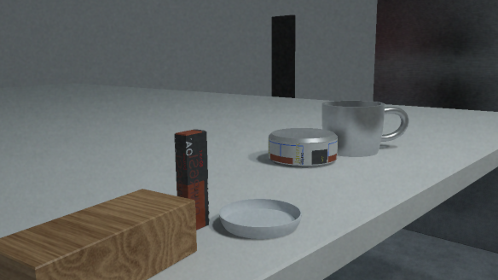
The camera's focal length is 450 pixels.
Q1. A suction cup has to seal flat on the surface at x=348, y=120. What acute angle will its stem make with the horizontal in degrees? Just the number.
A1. 2

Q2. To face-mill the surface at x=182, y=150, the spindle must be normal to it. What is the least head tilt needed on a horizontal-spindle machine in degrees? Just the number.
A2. 0

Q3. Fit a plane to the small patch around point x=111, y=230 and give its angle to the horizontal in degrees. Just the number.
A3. 1

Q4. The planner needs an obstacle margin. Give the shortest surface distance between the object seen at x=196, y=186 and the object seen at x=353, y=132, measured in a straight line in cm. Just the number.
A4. 28

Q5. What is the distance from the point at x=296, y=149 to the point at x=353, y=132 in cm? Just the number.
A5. 9

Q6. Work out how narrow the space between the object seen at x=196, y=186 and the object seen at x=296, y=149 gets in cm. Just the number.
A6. 19

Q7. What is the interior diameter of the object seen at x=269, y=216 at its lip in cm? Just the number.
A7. 6

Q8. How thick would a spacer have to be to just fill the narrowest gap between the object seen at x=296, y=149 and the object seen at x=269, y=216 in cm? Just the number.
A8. 15

